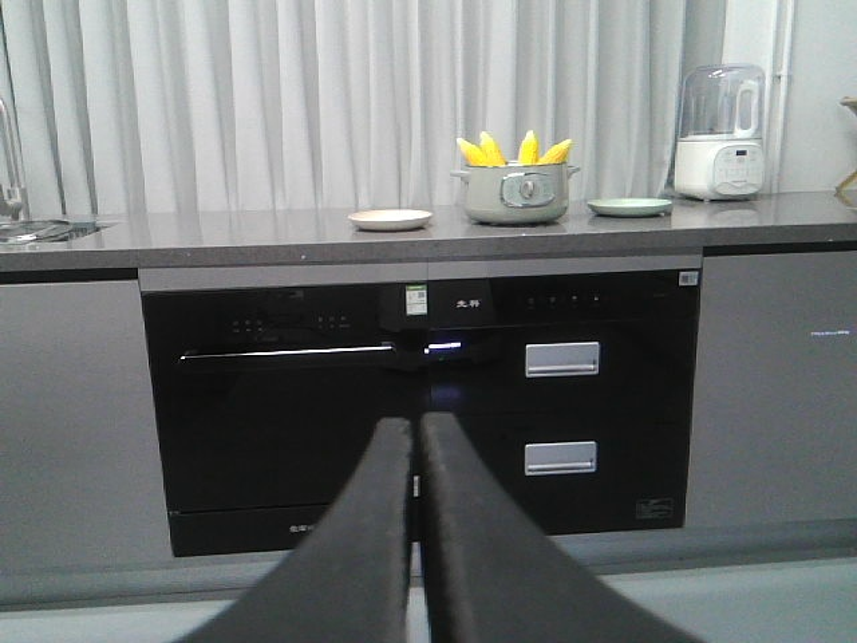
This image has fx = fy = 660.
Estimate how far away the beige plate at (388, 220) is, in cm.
150.2
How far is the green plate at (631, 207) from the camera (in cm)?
151.6
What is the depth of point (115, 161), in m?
1.915
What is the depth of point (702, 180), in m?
1.839
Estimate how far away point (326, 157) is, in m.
1.939
